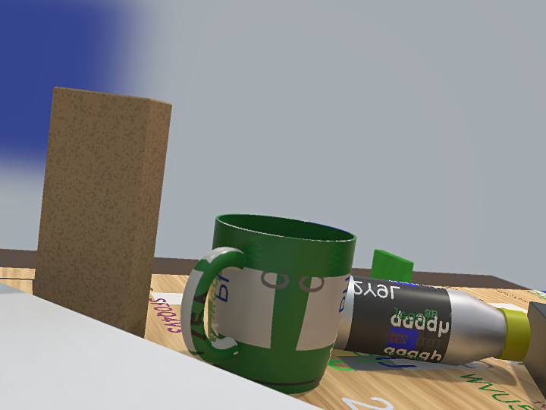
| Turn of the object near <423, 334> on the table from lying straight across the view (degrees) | 1° |
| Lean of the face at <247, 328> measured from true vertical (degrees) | 6° |
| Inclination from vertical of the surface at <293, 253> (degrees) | 0° |
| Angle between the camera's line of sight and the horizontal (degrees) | 6° |
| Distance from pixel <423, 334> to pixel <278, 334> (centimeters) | 10.5 centimeters |
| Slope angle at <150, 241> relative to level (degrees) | 90° |
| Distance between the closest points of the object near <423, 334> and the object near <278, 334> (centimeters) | 0.8 centimeters |
